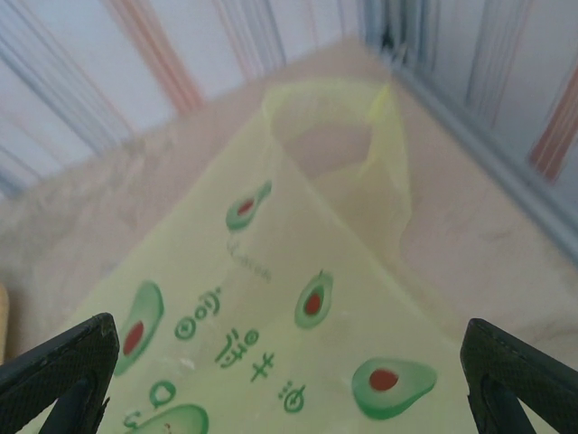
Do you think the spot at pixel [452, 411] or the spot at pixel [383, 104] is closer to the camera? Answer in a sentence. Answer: It's the spot at pixel [452, 411].
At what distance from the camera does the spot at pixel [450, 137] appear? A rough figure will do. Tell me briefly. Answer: 35 cm from the camera.
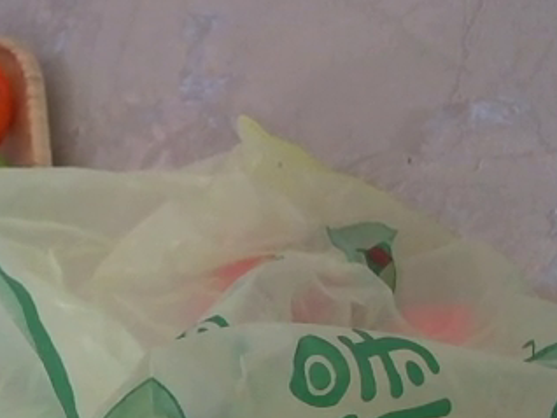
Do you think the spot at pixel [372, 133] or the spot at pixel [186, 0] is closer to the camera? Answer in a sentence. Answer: It's the spot at pixel [372, 133].
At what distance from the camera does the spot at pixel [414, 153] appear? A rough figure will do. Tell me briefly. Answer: 32 cm from the camera.
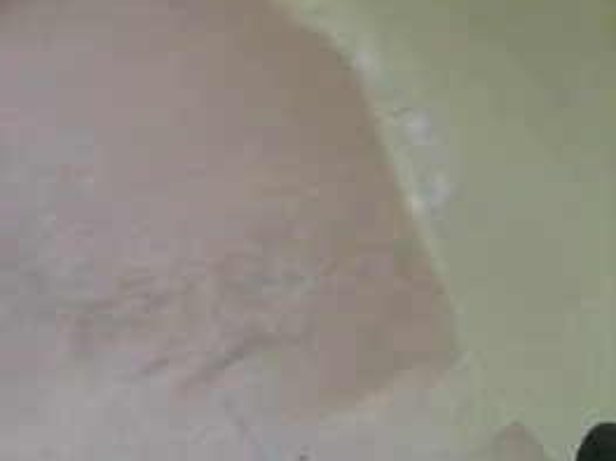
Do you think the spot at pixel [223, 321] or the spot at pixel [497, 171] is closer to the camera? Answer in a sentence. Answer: It's the spot at pixel [223, 321].
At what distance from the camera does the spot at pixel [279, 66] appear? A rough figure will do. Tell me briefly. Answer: 35 cm from the camera.
